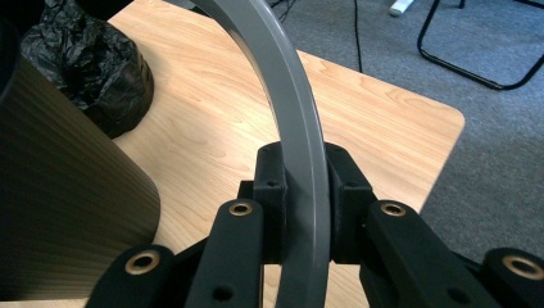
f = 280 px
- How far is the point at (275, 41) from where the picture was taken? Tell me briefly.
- About 84 mm from the camera.
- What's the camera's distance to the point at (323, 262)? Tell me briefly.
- Maybe 79 mm.
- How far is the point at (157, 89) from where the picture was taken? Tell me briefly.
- Around 541 mm.
